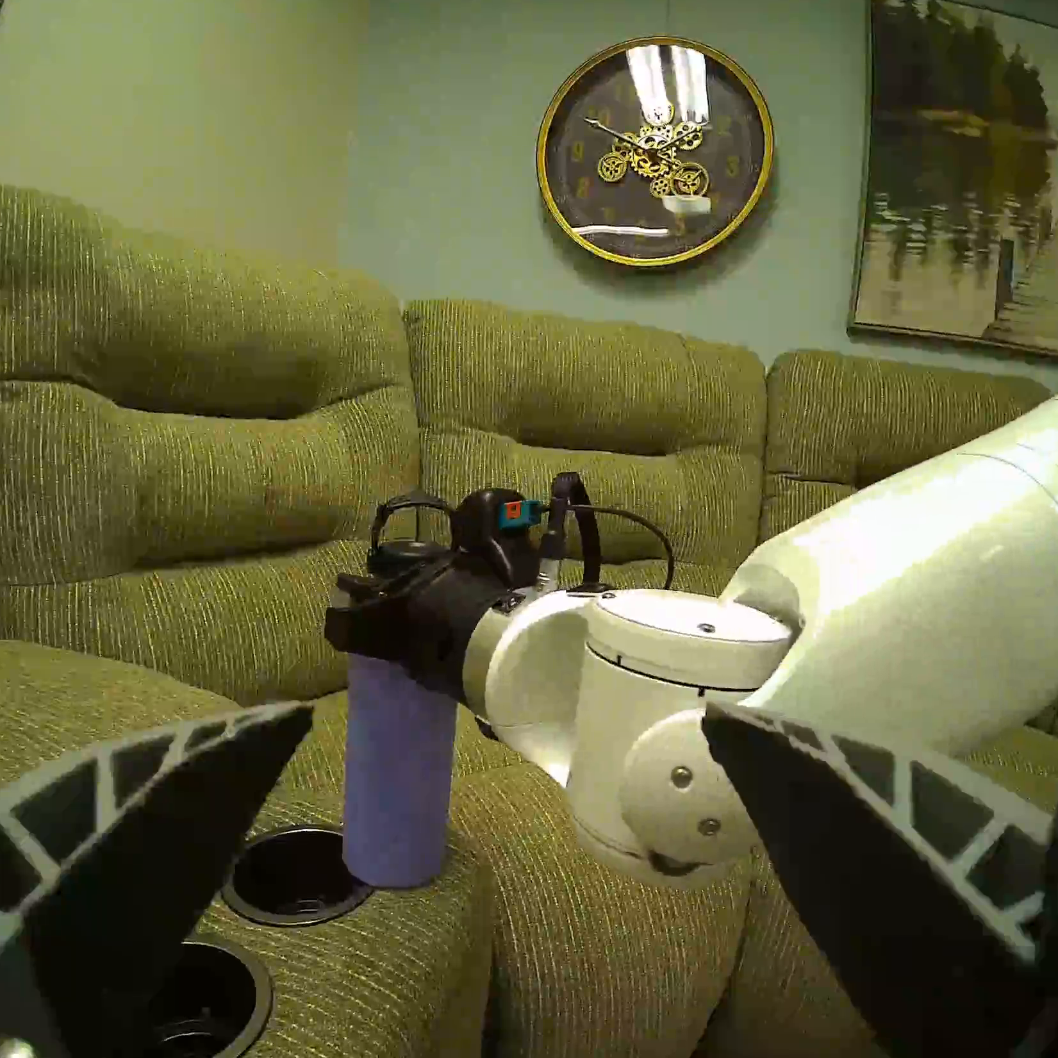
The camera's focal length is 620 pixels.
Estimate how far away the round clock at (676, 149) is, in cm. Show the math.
Real size: about 58.9 cm
Edges: (537, 162), (772, 141)
Size in pixels = sqrt((772 - 537)^2 + (162 - 141)^2) = 236 px
Distance = focal length * real size / size in pixels = 620 * 58.9 / 236 = 154.7 cm
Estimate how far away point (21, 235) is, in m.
0.60
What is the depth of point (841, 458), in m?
1.14
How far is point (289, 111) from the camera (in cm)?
148.9
